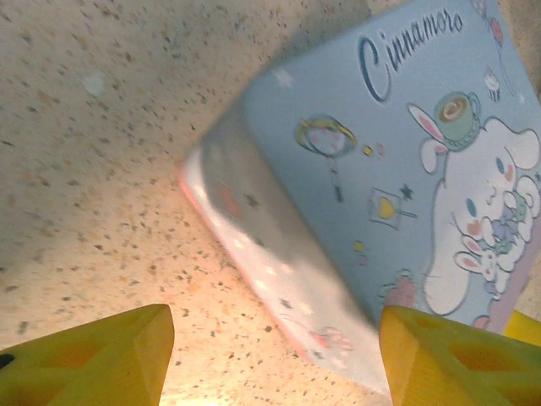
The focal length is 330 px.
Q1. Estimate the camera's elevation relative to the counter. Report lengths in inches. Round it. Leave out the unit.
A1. 6

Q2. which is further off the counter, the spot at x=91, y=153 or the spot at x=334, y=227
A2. spot at x=334, y=227

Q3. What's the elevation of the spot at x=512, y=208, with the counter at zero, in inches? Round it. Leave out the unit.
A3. 3

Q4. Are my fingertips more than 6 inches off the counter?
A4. Nope

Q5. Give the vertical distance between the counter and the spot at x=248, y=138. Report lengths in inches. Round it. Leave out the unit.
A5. 3

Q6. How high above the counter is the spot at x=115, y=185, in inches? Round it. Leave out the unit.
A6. 0

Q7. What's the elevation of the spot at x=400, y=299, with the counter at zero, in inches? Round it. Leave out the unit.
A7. 3

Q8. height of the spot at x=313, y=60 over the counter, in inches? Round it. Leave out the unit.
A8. 3

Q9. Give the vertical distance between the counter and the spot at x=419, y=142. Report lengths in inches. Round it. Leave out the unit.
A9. 3

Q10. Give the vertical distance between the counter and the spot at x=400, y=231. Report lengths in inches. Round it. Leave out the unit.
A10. 3

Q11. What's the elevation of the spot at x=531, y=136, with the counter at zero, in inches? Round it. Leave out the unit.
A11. 3

